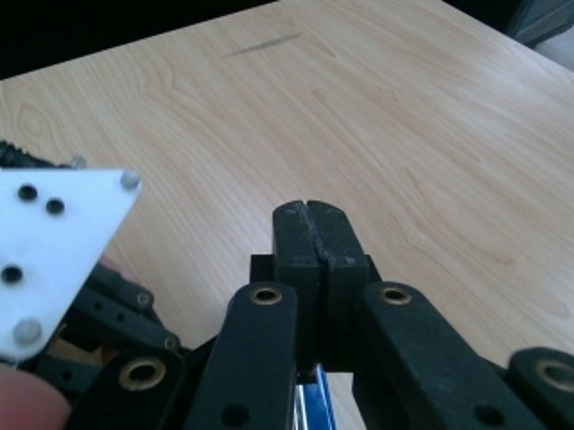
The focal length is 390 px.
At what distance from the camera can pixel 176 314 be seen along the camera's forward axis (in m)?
0.227

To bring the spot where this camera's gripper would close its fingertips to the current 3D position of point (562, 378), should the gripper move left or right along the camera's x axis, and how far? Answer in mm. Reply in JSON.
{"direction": "right", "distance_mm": 34}

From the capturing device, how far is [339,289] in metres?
0.079

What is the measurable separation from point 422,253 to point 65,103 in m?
0.318

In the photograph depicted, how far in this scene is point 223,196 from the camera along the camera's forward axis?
0.280 metres

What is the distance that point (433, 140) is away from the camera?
0.323 meters

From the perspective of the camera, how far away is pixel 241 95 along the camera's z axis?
1.140 feet

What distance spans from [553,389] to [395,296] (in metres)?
0.027

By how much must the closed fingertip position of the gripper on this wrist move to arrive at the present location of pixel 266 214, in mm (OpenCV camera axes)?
(-20, -9, 160)

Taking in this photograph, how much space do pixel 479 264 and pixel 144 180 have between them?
24.0cm

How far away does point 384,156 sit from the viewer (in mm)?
310

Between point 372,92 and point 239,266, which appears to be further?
point 372,92

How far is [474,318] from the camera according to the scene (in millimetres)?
233

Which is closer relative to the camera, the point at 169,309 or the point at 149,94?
the point at 169,309

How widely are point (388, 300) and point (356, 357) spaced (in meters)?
0.016

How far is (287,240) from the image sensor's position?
0.089 m

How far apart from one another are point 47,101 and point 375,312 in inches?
14.49

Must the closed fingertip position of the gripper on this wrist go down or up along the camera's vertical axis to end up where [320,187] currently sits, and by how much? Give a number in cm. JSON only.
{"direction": "up", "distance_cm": 2.9}

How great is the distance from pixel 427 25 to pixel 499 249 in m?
0.288

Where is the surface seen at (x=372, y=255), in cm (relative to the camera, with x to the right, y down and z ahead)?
(5.5, 2.6, 25.6)

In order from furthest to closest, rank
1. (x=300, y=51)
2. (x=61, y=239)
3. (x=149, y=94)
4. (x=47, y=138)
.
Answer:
(x=300, y=51) → (x=149, y=94) → (x=47, y=138) → (x=61, y=239)

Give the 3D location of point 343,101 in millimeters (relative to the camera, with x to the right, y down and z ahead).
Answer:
(50, -102, 349)

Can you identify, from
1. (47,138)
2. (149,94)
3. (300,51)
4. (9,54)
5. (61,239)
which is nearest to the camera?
(61,239)

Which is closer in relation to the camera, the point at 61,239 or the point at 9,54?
the point at 61,239

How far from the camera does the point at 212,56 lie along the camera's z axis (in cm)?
38.3

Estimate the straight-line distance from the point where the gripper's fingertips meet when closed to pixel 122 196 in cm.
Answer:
5.9

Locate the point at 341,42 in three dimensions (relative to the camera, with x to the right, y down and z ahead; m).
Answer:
(0.057, -0.180, 0.407)
